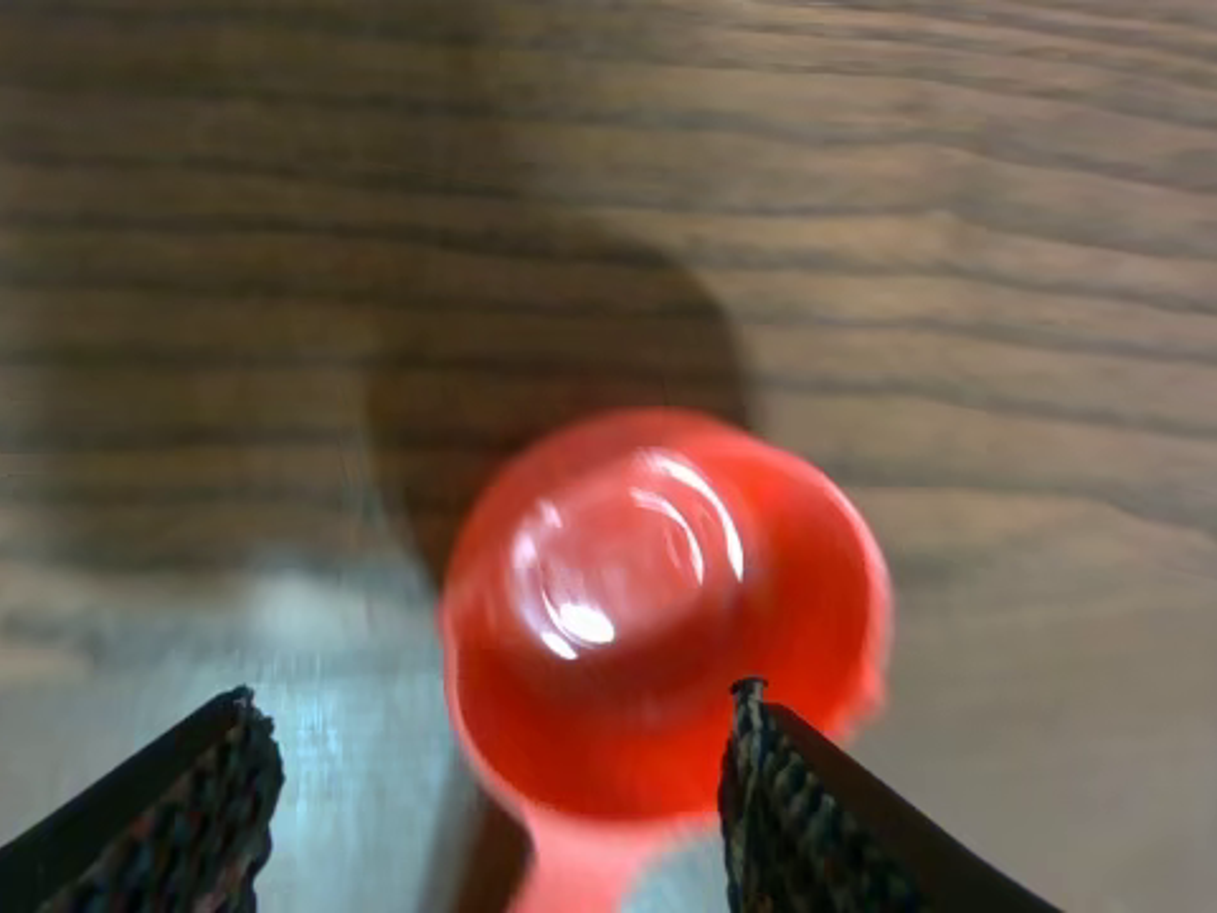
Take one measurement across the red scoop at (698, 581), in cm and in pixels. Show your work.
Physical size ≈ 6.5 cm
Edge pixels: (470, 755), (830, 481)
Size in the image = sqrt((830 - 470)^2 + (755 - 481)^2) = 452 px
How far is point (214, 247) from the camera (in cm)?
12.5
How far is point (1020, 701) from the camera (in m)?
0.170
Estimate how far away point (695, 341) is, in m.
0.143
